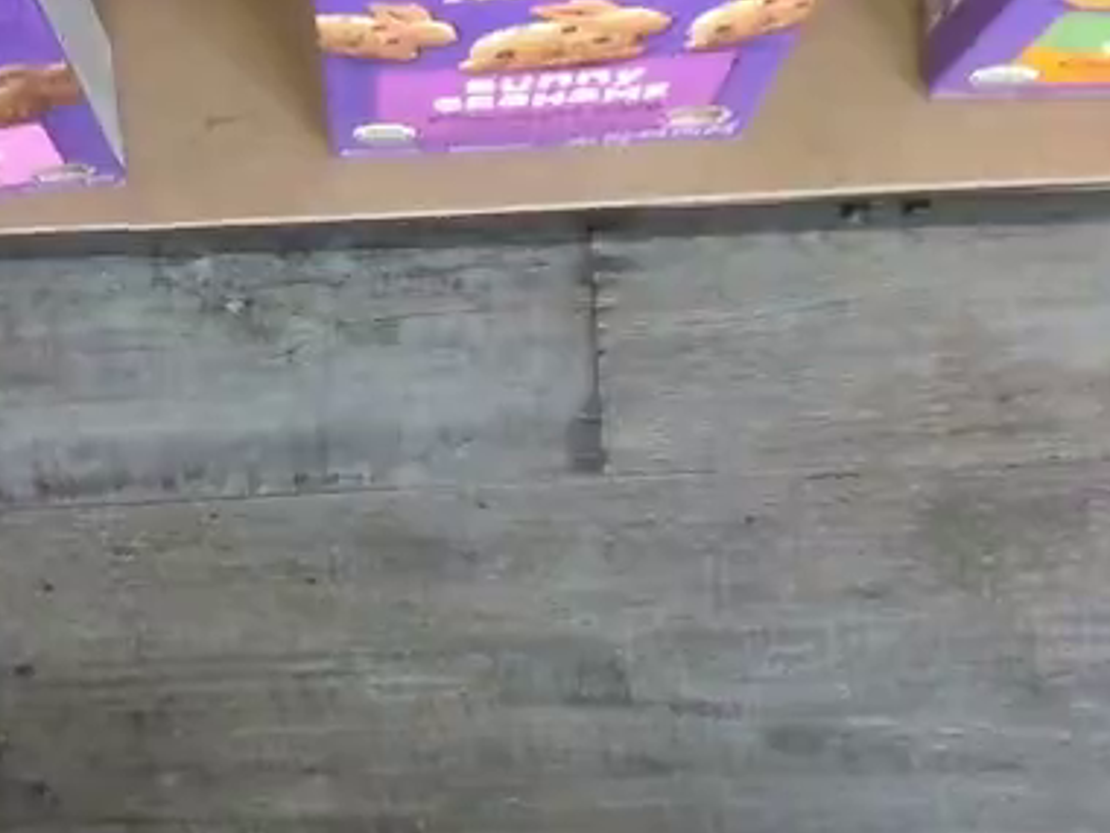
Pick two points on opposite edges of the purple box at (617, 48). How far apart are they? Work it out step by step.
True size ≈ 13.8 cm
Edge pixels: (322, 48), (790, 48)
Apparent size = 790 - 322 = 468 px
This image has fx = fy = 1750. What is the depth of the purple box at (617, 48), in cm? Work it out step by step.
Distance = focal length * true size / apparent size = 1750 * 13.8 / 468 = 51.6 cm
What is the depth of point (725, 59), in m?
0.52
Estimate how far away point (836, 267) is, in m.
0.66
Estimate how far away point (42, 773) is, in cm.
67.5
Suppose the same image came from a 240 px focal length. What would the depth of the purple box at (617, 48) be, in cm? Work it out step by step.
Distance = focal length * true size / apparent size = 240 * 13.8 / 468 = 7.1 cm
